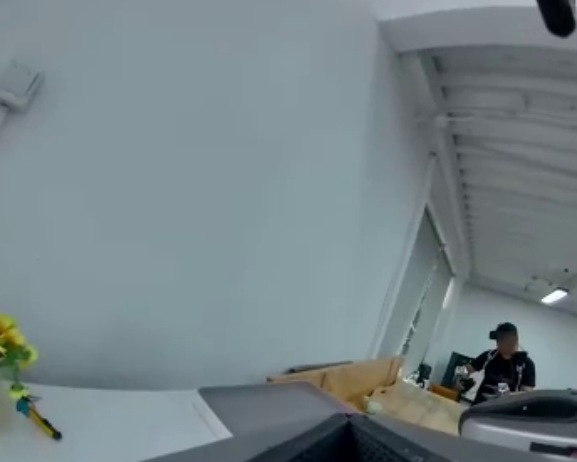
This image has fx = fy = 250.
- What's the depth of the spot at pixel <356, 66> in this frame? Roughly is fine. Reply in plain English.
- Around 3ft.
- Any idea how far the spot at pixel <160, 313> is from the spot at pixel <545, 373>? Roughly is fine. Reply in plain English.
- Estimated: 19ft.
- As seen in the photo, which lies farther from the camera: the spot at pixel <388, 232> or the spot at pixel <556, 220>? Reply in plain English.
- The more distant is the spot at pixel <556, 220>.
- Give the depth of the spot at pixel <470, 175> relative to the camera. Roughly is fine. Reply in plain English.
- Roughly 7ft.
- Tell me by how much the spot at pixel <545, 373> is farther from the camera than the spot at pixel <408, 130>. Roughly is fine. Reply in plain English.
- Roughly 4ft farther from the camera.
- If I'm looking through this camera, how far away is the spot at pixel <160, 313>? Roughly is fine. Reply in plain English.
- It's 2ft away.
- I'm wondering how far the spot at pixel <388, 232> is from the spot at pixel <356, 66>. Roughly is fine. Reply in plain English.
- I get 3ft.
